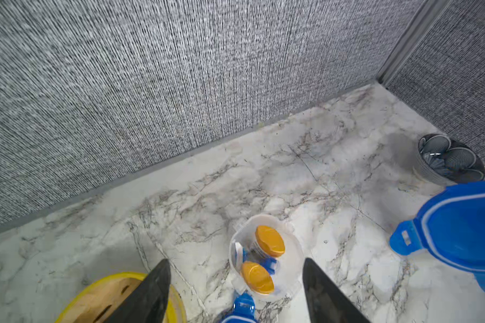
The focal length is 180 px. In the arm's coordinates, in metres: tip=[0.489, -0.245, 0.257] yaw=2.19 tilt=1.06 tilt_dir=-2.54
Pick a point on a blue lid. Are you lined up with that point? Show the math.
Blue lid: at (446, 229)
Going straight down, the gripper lands at: (228, 285)
Error right in the picture: about 0.290 m
Error up in the picture: about 0.054 m
Picture right, in the arm's axes = (cos(yaw), sin(yaw)) = (cos(2.19), sin(2.19)) = (-0.580, 0.814)
Picture up, in the arm's axes = (-sin(yaw), cos(yaw)) = (-0.814, -0.580)
Move = error right * picture right + error up * picture up = 0.290 * (-0.580, 0.814) + 0.054 * (-0.814, -0.580) = (-0.212, 0.205) m
Target = tip + move = (0.489, -0.245) + (-0.212, 0.205) = (0.277, -0.040) m
Distance to move = sqrt((-0.212)^2 + 0.205^2) = 0.295 m
Lined up (within 0.02 m)? 0.295 >= 0.02, so no
